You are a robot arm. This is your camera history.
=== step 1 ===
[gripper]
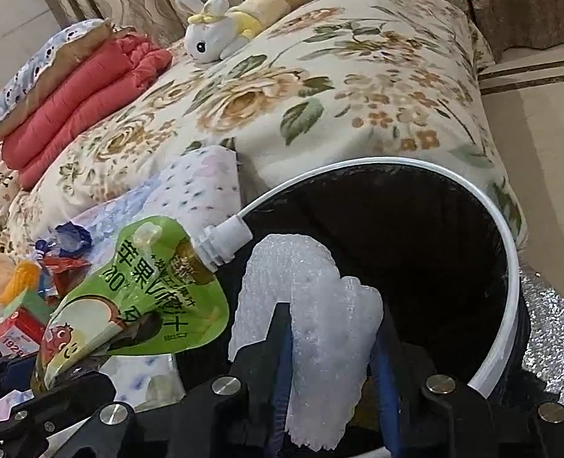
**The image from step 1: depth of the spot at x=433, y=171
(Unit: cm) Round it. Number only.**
21

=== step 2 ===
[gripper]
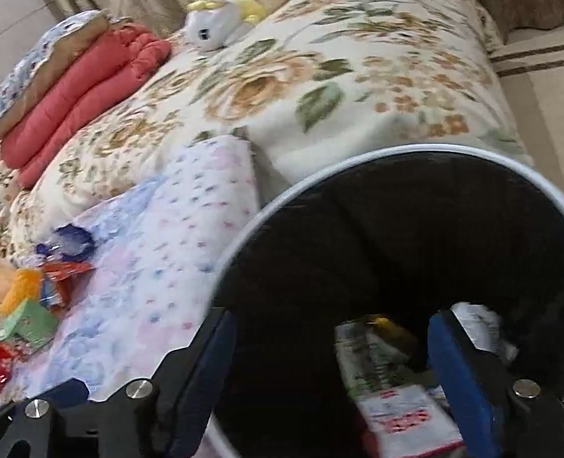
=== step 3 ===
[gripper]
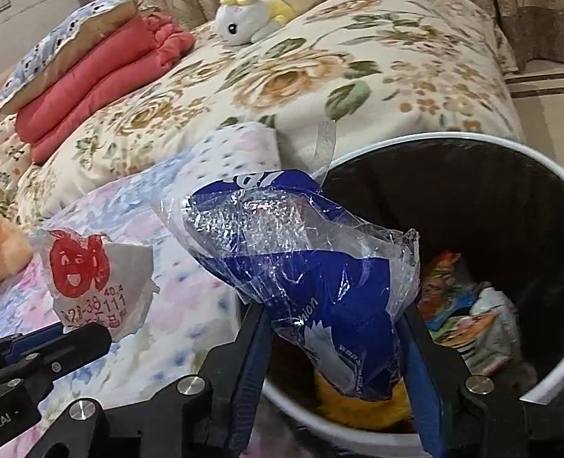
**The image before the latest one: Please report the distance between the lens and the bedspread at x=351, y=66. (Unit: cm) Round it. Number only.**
41

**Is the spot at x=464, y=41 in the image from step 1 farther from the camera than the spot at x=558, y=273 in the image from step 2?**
Yes

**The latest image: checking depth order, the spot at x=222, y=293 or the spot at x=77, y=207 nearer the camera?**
spot at x=222, y=293

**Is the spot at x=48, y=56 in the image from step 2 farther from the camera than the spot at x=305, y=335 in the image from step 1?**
Yes

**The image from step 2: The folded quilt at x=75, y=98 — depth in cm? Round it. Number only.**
89

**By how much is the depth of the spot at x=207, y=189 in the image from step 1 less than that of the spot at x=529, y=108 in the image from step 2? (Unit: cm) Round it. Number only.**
46

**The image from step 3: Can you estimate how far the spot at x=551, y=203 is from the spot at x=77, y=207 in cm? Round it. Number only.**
65

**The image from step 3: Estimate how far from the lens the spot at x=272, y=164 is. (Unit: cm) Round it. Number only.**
43

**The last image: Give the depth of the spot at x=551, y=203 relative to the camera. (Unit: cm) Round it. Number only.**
18

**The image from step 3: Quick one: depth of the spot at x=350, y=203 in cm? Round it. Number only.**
27

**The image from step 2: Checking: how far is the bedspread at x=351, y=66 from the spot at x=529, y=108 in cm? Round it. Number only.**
80

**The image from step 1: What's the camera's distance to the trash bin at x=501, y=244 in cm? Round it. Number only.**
16

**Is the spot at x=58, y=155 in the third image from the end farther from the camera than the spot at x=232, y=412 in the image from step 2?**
Yes

